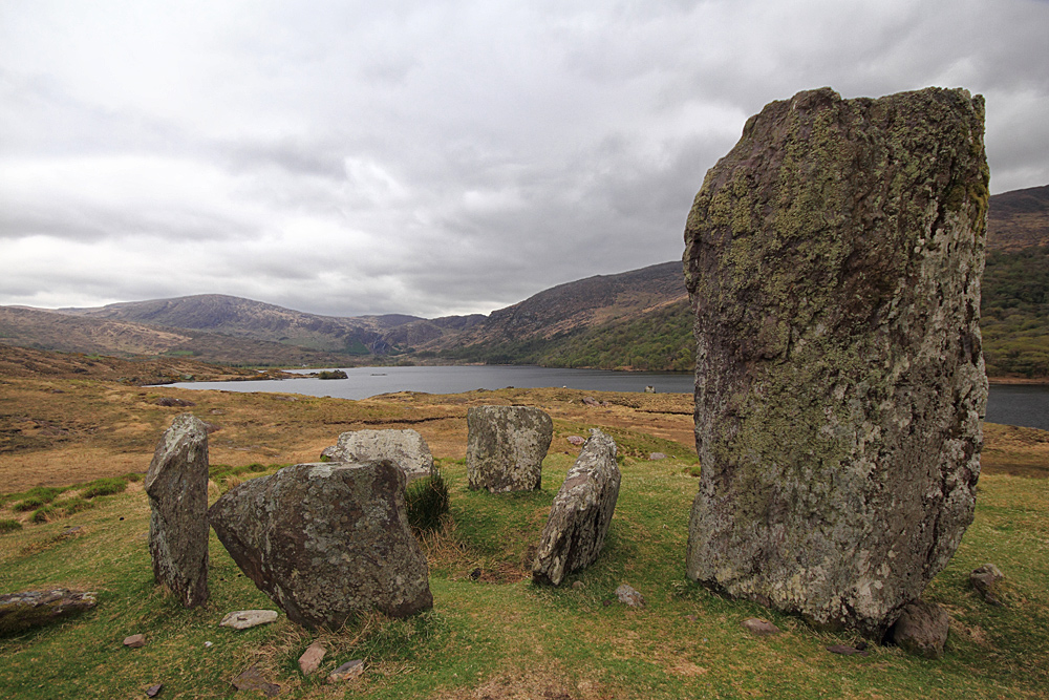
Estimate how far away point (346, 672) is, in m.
4.445
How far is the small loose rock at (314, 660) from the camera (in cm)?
463.3
